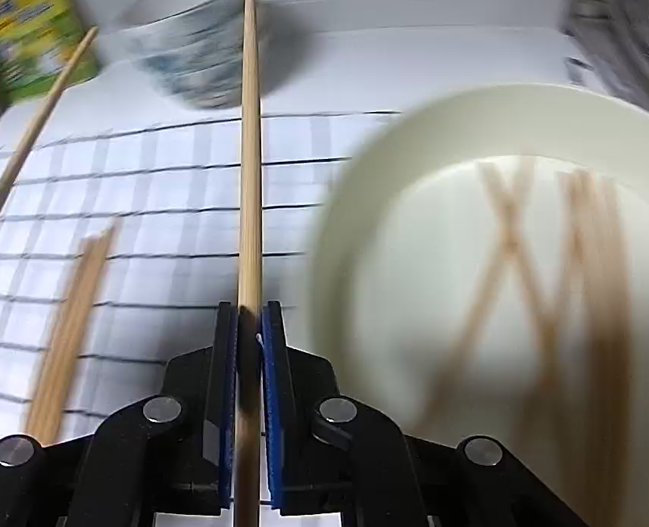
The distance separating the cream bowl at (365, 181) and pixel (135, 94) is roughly 30 centimeters.
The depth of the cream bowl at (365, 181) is 26 centimeters.
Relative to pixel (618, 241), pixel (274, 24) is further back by 18 centimeters.
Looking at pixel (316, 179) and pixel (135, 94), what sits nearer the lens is pixel (316, 179).
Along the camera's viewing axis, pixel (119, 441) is 7 centimeters out.
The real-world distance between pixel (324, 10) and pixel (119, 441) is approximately 46 centimeters.
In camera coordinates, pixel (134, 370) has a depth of 27 centimeters.
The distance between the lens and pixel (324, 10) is 43 centimeters.
